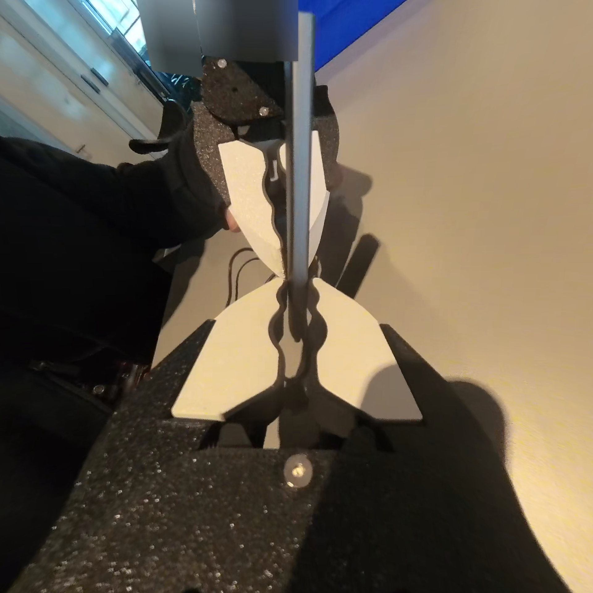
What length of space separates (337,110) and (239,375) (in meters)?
0.385

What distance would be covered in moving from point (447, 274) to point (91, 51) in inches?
164.94

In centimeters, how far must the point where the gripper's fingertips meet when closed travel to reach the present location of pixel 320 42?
48.2

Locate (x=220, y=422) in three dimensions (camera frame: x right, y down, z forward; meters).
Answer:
(-0.019, 0.031, 0.061)

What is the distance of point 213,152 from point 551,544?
0.241 metres

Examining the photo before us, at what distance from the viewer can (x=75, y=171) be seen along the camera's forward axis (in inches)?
11.95

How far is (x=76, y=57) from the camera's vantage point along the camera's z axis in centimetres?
227.3

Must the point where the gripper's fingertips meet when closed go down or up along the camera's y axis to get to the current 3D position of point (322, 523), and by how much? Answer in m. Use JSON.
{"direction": "down", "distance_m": 0.049}

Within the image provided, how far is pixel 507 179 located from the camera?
16.7 centimetres

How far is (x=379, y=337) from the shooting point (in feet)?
0.283

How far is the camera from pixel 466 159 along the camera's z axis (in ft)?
0.628

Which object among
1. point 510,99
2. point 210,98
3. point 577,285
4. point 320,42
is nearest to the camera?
point 577,285

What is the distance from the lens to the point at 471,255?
0.512 feet

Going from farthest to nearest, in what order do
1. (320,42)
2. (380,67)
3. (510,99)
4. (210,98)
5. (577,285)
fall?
(320,42), (380,67), (510,99), (210,98), (577,285)

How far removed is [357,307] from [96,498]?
88mm

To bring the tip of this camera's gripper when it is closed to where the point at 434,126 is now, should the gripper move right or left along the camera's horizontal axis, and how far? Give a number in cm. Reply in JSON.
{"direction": "right", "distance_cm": 12.6}

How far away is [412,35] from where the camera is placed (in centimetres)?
32.2

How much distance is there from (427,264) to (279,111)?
137 mm

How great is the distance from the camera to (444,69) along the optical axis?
0.839 ft

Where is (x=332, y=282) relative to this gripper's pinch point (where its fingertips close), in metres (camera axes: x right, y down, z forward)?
(0.030, -0.001, 0.060)

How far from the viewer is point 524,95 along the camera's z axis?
19.1cm

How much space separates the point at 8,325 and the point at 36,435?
94mm

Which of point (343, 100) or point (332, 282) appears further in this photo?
point (343, 100)

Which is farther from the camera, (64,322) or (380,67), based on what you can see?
(380,67)

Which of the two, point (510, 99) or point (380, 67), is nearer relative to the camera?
point (510, 99)

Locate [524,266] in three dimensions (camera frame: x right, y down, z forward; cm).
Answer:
(12.7, -1.7, 13.9)

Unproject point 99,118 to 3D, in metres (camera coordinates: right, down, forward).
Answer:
(-1.868, -1.689, 2.356)
